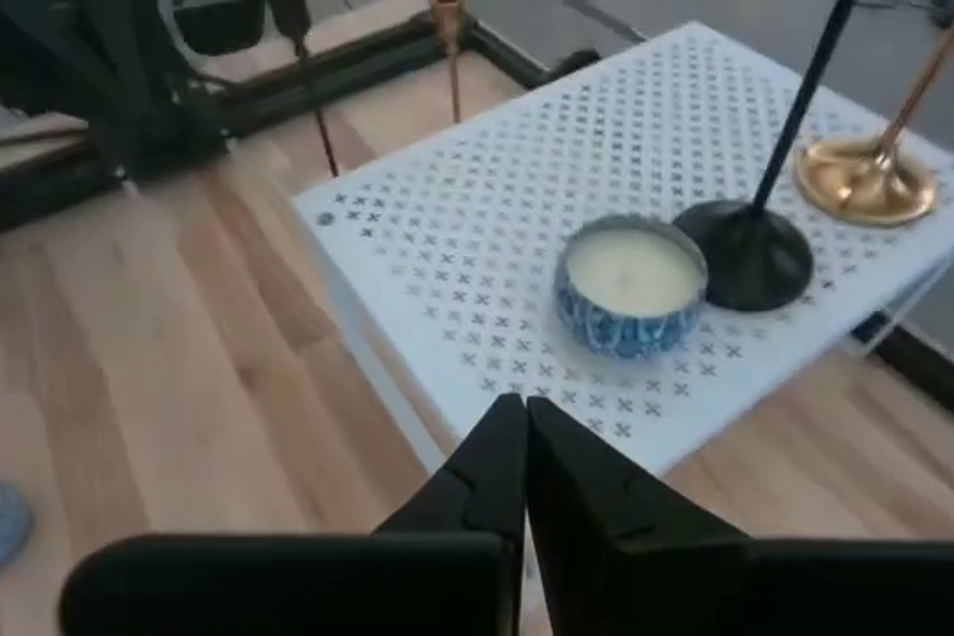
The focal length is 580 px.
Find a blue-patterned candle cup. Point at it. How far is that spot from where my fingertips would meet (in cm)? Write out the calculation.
Where the fingertips would meet: pixel (525, 419), depth ~ 10.9 cm
Blue-patterned candle cup: pixel (629, 285), depth ~ 22.9 cm
Forward = object depth - fingertip depth = 22.9 - 10.9 = 12.0 cm
Right of the fingertips ~ 5.3 cm
Down from the fingertips ~ -3.3 cm
Total distance = sqrt(forward**2 + right**2 + down**2) = sqrt(12.0**2 + 5.3**2 + (-3.3)**2) = 13.5 cm
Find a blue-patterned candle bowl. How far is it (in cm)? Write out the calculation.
Position in the image: (629, 336)
Edge pixels: (557, 269), (701, 305)
Span in the image = sqrt((701 - 557)**2 + (305 - 269)**2) = 148 px
Real span ~ 5.8 cm
Depth = focal length * real span / span in the image = 580 * 5.8 / 148 = 22.7 cm
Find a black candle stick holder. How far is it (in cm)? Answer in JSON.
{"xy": [749, 241], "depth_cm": 25.7}
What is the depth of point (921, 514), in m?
0.354
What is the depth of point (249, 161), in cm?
58.1
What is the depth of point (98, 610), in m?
0.036
